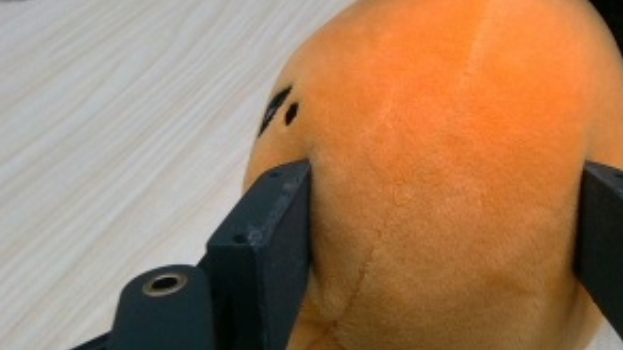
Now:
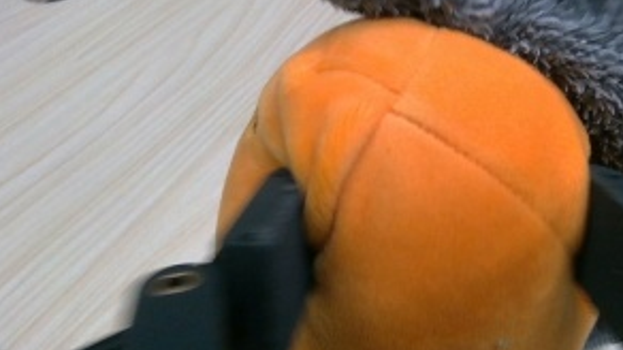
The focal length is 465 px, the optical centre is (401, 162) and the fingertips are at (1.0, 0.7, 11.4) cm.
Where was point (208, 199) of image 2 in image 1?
[202, 183]
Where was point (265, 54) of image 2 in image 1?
[253, 38]
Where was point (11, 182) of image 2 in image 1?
out of view
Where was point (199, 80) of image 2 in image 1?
[184, 66]
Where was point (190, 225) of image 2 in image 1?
[186, 210]
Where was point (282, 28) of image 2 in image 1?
[269, 13]
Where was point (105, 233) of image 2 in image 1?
[91, 226]
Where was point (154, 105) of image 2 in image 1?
[138, 94]
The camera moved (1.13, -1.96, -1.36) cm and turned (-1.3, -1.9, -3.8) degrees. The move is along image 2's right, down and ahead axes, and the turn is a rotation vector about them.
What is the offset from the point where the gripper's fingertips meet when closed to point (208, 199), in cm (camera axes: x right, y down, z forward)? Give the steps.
Match in image 1: (202, 183)
Lens distortion: small
With the camera's turn undone = (202, 183) rotated by (1.3, 1.9, 3.8) degrees = (219, 160)
Disparity in y = 160 − 199 = -39 px
Pixels from centre = 160 − 162 = -2 px
Depth = (focal length × move down − pixels from centre × move ahead) / disparity = (465 × (-1.96) − (-2) × (-1.36)) / (-39) = (-911.4 − 2.72) / (-39) = -914.12 / (-39) = 23.4 cm
Right of the camera = (x − centre x) × depth / focal length = (208 − 401) × 23.4 / 465 = -9.7 cm
Down from the camera = (y − centre y) × depth / focal length = (199 − 162) × 23.4 / 465 = 1.9 cm
From the fingertips = (right, down, depth) − fingertips = (-9.7, 1.9, 23.4) − (1.0, 0.7, 11.4) = (-10.7, 1.2, 12.0) cm
Between the fingers? no
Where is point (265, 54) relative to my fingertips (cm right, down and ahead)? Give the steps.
Match in image 1: (253, 38)
Lens distortion: small
With the camera's turn undone = (253, 38) rotated by (1.3, 1.9, 3.8) degrees = (278, 19)
Disparity in y = 19 − 54 = -35 px
Pixels from centre = 19 − 162 = -143 px
Depth = (focal length × move down − pixels from centre × move ahead) / disparity = (465 × (-1.96) − (-143) × (-1.36)) / (-35) = (-911.4 − 194.48) / (-35) = -1105.88 / (-35) = 31.6 cm
Right of the camera = (x − centre x) × depth / focal length = (265 − 401) × 31.6 / 465 = -9.2 cm
Down from the camera = (y − centre y) × depth / focal length = (54 − 162) × 31.6 / 465 = -7.3 cm
From the fingertips = (right, down, depth) − fingertips = (-9.2, -7.3, 31.6) − (1.0, 0.7, 11.4) = (-10.2, -8.0, 20.2) cm
Between the fingers? no
